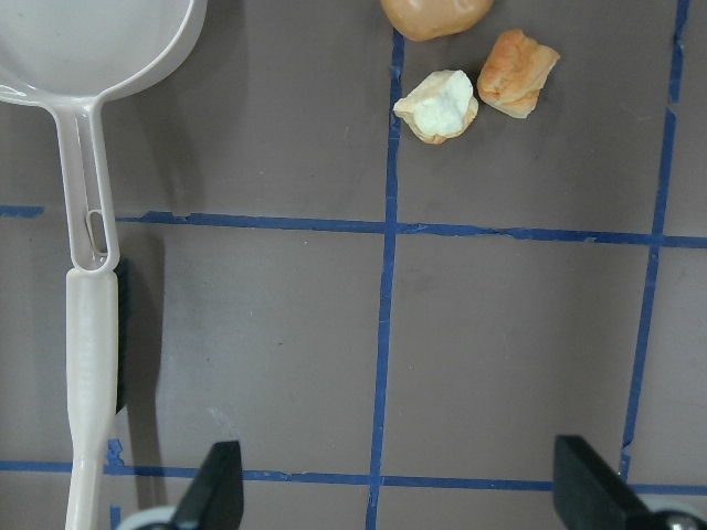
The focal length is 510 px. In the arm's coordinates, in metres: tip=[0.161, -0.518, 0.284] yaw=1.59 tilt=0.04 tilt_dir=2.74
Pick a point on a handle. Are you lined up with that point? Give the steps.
Handle: pixel (92, 293)
Going straight down, the gripper lands at: (365, 304)
Offset right in the picture ≈ -0.217 m
Offset up in the picture ≈ 0.021 m
Picture right, in the arm's axes = (cos(yaw), sin(yaw)) = (cos(1.59), sin(1.59)) = (-0.019, 1.000)
Picture up, in the arm's axes = (-sin(yaw), cos(yaw)) = (-1.000, -0.019)
Move = offset right × picture right + offset up × picture up = -0.217 × (-0.019, 1.000) + 0.021 × (-1.000, -0.019) = (-0.017, -0.217) m
Target = tip + move = (0.161, -0.518) + (-0.017, -0.217) = (0.144, -0.735) m
Distance to move = √((-0.017)² + (-0.217)²) = 0.218 m
Lined up (within 0.02 m)? 0.218 ≥ 0.02, so no
